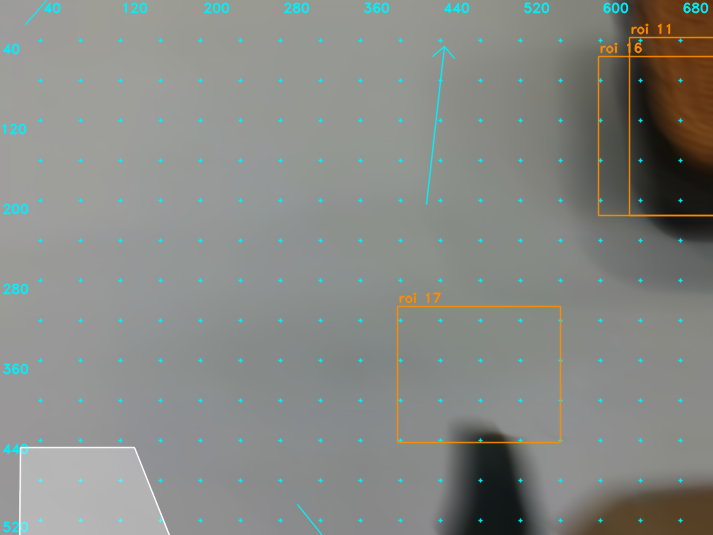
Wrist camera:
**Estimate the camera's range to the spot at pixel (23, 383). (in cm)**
50.8

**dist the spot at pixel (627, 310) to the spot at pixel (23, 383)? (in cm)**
37.5

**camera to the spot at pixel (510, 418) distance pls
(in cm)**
48.6

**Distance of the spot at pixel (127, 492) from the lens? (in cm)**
47.5

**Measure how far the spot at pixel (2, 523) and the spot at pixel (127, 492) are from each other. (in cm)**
7.0

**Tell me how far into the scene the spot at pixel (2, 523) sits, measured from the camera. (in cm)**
46.9

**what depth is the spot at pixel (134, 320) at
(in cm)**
52.5

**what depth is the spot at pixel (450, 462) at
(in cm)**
47.5

